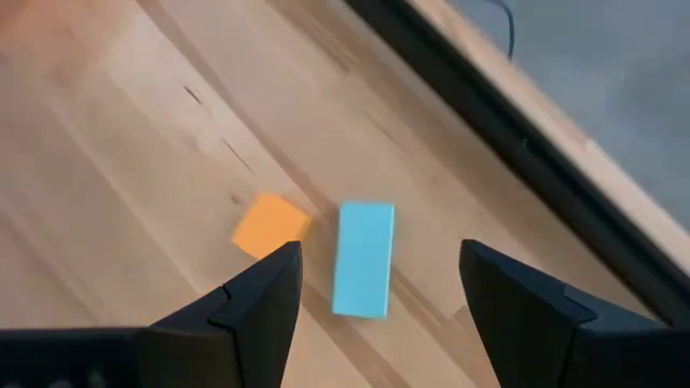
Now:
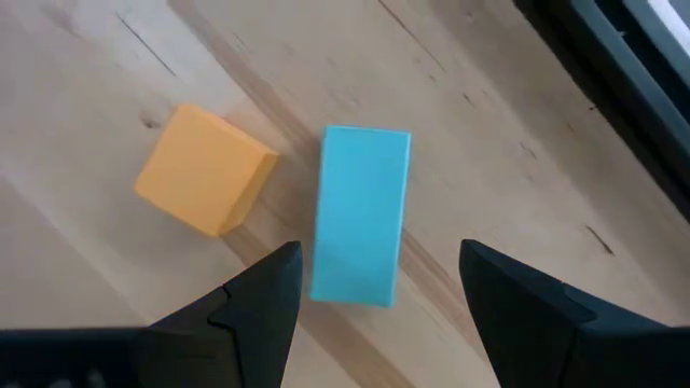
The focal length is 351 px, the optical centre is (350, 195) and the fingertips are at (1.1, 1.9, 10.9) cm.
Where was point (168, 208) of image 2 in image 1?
[250, 252]
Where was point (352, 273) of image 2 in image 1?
[358, 294]
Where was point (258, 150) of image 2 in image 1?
[301, 216]
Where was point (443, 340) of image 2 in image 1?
[424, 345]
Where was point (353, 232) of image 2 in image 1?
[358, 268]
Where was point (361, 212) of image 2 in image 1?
[363, 255]
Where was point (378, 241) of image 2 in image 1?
[375, 274]
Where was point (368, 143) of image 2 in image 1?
[366, 212]
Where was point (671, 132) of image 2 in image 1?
[568, 201]
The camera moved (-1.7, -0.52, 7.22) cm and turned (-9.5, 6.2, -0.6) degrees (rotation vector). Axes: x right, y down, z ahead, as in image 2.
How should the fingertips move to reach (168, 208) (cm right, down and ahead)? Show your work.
In image 1: (250, 252)
Lens distortion: small
Without the rotation = (250, 252) rotated by (9.5, -6.2, 0.6) degrees = (209, 193)
Shift in x = 209 − 168 = 41 px
Pixels from centre = 209 − 350 = -141 px
Depth = (focal length × move right − pixels from centre × move ahead) ÷ shift = (351 × (-1.7) − (-141) × 7.22) ÷ 41 = (-596.7 − (-1018.02)) ÷ 41 = 421.32 ÷ 41 = 10.3 cm
Right of the camera = (x − centre x) × depth ÷ focal length = (168 − 350) × 10.3 ÷ 351 = -5.3 cm
Down from the camera = (y − centre y) × depth ÷ focal length = (208 − 195) × 10.3 ÷ 351 = 0.4 cm
From the fingertips = (right, down, depth) − fingertips = (-5.3, 0.4, 10.3) − (1.1, 1.9, 10.9) = (-6.4, -1.5, -0.6) cm
Would closing now pinch that exact spot? no
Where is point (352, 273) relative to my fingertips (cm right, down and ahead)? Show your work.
In image 1: (358, 294)
Lens distortion: small
Without the rotation = (358, 294) rotated by (9.5, -6.2, 0.6) degrees = (319, 234)
Shift in y = 234 − 273 = -39 px
Pixels from centre = 234 − 195 = 39 px
Depth = (focal length × move down − pixels from centre × move ahead) ÷ shift = (351 × (-0.52) − 39 × 7.22) ÷ (-39) = (-182.52 − 281.58) ÷ (-39) = -464.1 ÷ (-39) = 11.9 cm
Right of the camera = (x − centre x) × depth ÷ focal length = (352 − 350) × 11.9 ÷ 351 = 0.1 cm
Down from the camera = (y − centre y) × depth ÷ focal length = (273 − 195) × 11.9 ÷ 351 = 2.6 cm
From the fingertips = (right, down, depth) − fingertips = (0.1, 2.6, 11.9) − (1.1, 1.9, 10.9) = (-1.0, 0.7, 1.0) cm
Would closing now pinch that exact spot? maybe
